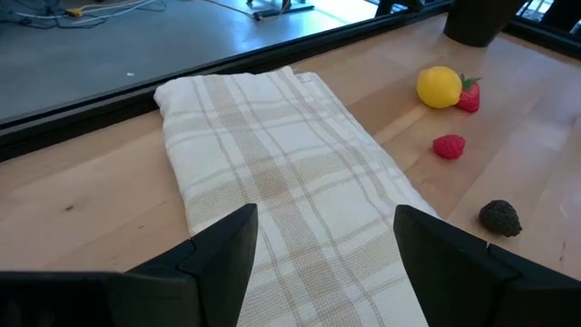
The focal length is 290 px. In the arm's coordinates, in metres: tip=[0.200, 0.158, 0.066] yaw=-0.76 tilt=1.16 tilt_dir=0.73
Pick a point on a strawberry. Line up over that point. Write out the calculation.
Strawberry: at (468, 104)
Spot straight below the gripper: (289, 297)
Gap right in the picture ≈ 0.207 m
Gap up in the picture ≈ 0.230 m
Picture right, in the arm's axes = (cos(yaw), sin(yaw)) = (cos(-0.76), sin(-0.76)) = (0.725, -0.689)
Picture up, in the arm's axes = (-sin(yaw), cos(yaw)) = (0.689, 0.725)
Move = gap right × picture right + gap up × picture up = 0.207 × (0.725, -0.689) + 0.230 × (0.689, 0.725) = (0.309, 0.024) m
Goal = tip + move = (0.200, 0.158) + (0.309, 0.024) = (0.509, 0.182) m
Distance to move = √(0.309² + 0.024²) = 0.310 m
Lined up before moving (within 0.02 m)? 0.310 ≥ 0.02, so no
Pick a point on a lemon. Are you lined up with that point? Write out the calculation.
Lemon: at (438, 86)
Spot straight below the gripper: (289, 297)
Gap right in the picture ≈ 0.162 m
Gap up in the picture ≈ 0.230 m
Picture right, in the arm's axes = (cos(yaw), sin(yaw)) = (cos(-0.76), sin(-0.76)) = (0.725, -0.689)
Picture up, in the arm's axes = (-sin(yaw), cos(yaw)) = (0.689, 0.725)
Move = gap right × picture right + gap up × picture up = 0.162 × (0.725, -0.689) + 0.230 × (0.689, 0.725) = (0.276, 0.055) m
Goal = tip + move = (0.200, 0.158) + (0.276, 0.055) = (0.476, 0.213) m
Distance to move = √(0.276² + 0.055²) = 0.281 m
Lined up (within 0.02 m)? 0.281 ≥ 0.02, so no
